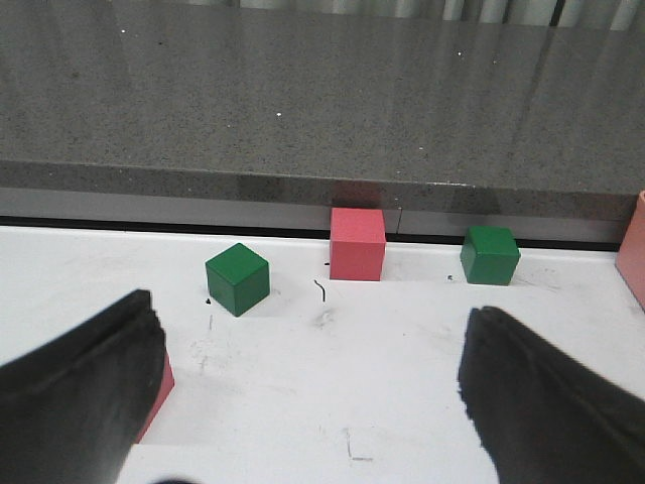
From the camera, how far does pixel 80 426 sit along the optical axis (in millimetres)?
79

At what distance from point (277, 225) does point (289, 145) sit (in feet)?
0.33

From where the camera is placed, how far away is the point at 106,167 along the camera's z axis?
568 millimetres

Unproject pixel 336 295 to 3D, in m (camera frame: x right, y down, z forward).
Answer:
(0.014, 0.086, 0.554)

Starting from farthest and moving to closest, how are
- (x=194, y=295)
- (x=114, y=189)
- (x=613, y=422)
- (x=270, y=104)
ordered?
(x=270, y=104)
(x=114, y=189)
(x=194, y=295)
(x=613, y=422)

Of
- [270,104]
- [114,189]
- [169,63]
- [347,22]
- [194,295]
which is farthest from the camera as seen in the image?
[347,22]

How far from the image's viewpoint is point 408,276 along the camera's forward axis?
58.3 cm

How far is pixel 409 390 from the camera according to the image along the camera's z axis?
18.26 inches

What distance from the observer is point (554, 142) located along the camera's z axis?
658 millimetres

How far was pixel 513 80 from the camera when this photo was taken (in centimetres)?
82.1

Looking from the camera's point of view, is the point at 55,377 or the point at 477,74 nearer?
the point at 55,377

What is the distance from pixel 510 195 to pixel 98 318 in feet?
1.81

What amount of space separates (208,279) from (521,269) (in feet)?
1.21

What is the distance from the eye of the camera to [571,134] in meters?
0.68

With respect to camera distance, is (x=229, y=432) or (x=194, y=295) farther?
(x=194, y=295)

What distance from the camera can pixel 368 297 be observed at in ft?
1.81

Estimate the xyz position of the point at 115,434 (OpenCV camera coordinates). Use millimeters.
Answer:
(-38, 39, 91)

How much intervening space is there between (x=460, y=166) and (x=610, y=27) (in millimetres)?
744

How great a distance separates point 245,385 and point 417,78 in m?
0.56

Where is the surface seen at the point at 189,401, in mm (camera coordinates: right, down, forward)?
(-119, 163, 445)

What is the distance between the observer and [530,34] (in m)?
1.01

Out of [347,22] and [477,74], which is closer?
[477,74]
